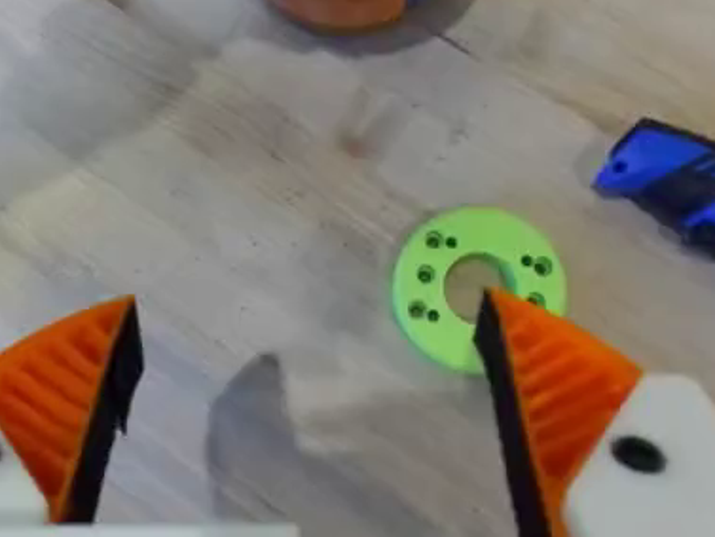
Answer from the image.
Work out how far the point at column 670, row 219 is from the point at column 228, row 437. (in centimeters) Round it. 26 cm
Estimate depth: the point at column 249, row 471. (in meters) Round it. 0.37 m
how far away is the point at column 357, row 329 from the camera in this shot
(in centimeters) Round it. 39 cm
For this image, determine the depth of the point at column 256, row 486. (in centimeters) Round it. 37 cm
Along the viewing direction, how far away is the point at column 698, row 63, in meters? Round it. 0.41 m
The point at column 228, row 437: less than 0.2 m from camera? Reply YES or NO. NO
